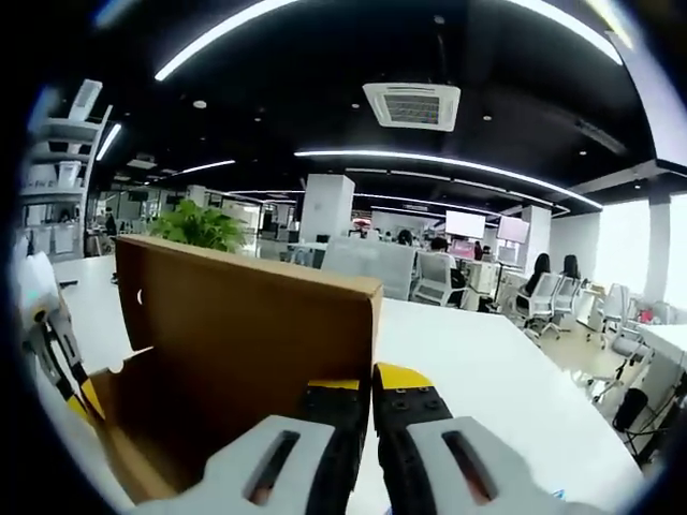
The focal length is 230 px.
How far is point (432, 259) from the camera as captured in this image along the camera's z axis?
2.43 meters

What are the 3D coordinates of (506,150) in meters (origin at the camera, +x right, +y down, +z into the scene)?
(2.230, -1.718, 2.673)

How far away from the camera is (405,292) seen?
102.4 centimetres

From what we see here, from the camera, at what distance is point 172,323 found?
12.4 centimetres

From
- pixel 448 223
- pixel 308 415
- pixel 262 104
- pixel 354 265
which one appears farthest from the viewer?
pixel 448 223

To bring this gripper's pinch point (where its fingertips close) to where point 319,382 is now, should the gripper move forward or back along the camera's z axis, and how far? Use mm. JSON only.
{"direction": "back", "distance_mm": 37}

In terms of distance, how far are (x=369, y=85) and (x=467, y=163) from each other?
8.153 feet

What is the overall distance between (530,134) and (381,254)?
113.58 inches

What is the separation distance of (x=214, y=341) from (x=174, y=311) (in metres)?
0.04

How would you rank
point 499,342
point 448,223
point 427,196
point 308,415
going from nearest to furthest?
point 308,415 → point 499,342 → point 448,223 → point 427,196

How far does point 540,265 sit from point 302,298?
9.682ft

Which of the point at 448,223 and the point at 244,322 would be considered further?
the point at 448,223

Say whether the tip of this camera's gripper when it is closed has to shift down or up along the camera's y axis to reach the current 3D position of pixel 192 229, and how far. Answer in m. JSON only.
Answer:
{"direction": "up", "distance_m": 0.154}

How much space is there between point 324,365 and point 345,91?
9.142 feet

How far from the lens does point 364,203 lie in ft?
16.69

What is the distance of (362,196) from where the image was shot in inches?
200.74

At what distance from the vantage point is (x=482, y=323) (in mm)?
766

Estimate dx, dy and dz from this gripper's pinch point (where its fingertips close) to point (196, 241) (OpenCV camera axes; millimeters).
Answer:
(-512, -115, 423)

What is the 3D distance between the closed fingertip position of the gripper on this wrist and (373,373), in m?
0.02

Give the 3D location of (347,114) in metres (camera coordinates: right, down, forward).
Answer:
(-0.199, -1.973, 2.562)

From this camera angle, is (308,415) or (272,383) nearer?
(308,415)

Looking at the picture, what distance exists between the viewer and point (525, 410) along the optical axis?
0.27 m

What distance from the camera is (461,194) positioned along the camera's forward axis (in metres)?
4.85

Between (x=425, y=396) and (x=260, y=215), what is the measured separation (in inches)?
214.59

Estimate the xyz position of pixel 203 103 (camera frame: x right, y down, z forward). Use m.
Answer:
(-2.170, -2.162, 1.923)

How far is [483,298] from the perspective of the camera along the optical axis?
3388mm

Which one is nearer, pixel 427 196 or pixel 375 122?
pixel 375 122
